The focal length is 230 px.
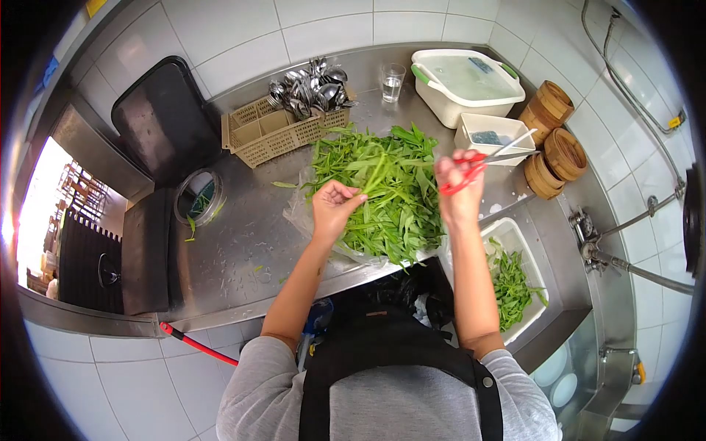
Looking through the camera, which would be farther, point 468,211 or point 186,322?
point 186,322

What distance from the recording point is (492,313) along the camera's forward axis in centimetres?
31.2

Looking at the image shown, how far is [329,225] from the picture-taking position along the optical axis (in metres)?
0.382

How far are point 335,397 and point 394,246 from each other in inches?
14.45

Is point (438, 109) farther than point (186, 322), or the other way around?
point (438, 109)

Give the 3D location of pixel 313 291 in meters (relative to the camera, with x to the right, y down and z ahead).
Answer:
(-0.081, 0.129, 0.392)

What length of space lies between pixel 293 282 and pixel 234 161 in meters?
0.559

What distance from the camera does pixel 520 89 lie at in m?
0.585

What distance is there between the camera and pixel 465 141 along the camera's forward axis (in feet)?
1.960

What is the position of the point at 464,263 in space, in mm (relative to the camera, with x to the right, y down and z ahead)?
(166, 66, 322)

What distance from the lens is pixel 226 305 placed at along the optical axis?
0.536 meters

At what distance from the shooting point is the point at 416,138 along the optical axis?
570 millimetres

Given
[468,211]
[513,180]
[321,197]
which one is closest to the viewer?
[468,211]

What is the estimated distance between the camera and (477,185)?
30.7cm

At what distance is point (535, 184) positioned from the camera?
0.609 metres

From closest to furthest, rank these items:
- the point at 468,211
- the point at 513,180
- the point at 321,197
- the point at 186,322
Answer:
the point at 468,211 → the point at 321,197 → the point at 186,322 → the point at 513,180

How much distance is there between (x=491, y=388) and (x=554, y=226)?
84.8cm

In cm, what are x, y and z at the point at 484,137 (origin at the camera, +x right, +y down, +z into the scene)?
(42.9, -28.0, 64.0)

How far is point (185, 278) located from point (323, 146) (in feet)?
2.034

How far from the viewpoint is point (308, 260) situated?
0.379 meters

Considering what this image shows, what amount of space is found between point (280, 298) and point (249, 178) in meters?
0.465

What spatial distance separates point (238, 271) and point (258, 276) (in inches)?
2.53

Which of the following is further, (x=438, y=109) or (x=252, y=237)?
(x=438, y=109)
